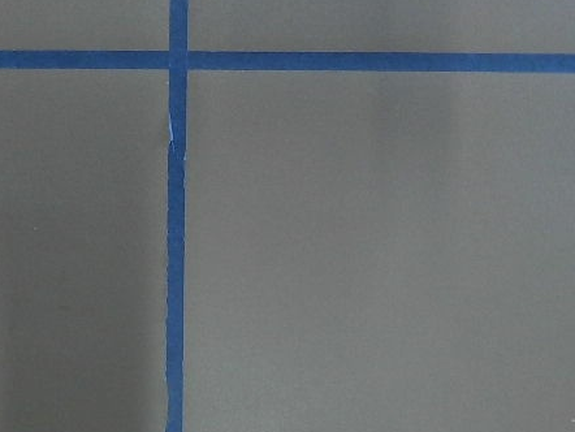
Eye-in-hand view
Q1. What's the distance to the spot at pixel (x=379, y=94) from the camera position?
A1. 33.7 cm

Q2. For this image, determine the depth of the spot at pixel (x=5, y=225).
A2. 32.5 cm

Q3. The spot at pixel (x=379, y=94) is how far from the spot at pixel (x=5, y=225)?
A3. 22.0 cm

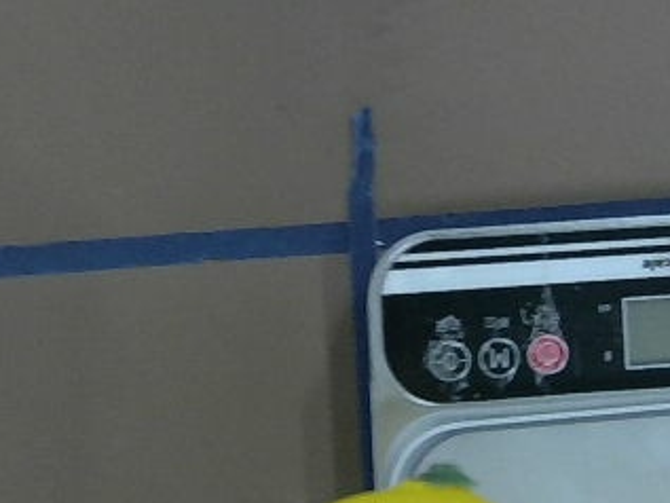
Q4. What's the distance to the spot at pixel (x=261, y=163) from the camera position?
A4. 30.9 cm

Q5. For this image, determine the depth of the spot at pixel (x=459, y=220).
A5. 31.0 cm

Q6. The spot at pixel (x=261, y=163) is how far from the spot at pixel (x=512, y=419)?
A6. 11.0 cm

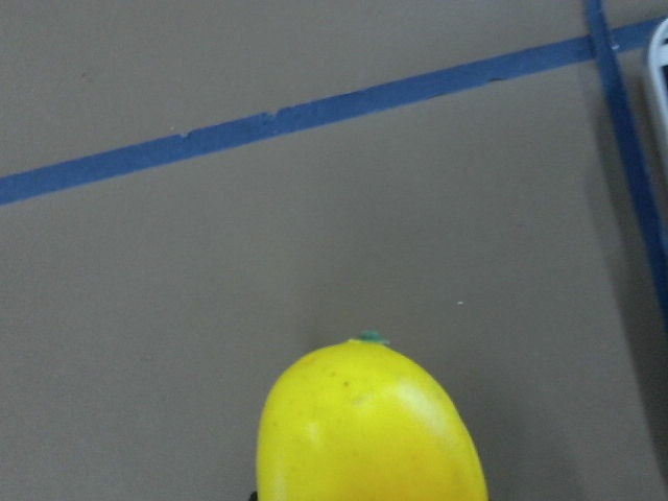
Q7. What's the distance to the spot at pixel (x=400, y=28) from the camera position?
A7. 18.8 cm

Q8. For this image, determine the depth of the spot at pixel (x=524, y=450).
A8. 18.7 cm

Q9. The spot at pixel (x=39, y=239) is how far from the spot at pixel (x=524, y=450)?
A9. 19.9 cm

